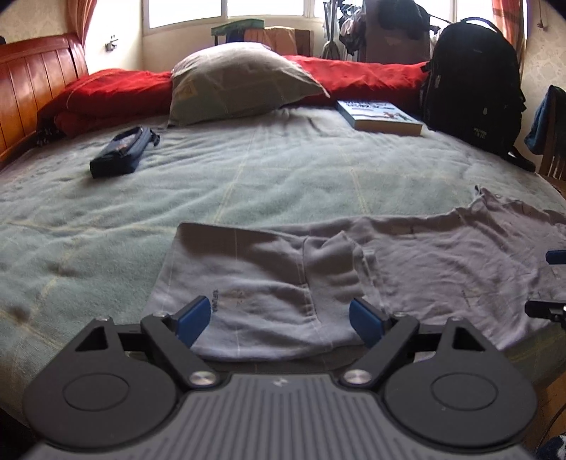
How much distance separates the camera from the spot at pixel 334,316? 16.0 cm
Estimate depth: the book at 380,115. 59.1 cm
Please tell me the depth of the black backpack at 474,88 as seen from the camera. 52.2 cm
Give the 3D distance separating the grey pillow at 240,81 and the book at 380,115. 37.6 cm
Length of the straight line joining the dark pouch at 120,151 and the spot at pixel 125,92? 51.6 cm
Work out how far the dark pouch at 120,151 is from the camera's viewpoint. 35.4 cm
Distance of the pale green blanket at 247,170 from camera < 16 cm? nope
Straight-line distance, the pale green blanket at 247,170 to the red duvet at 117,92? 68.8 cm
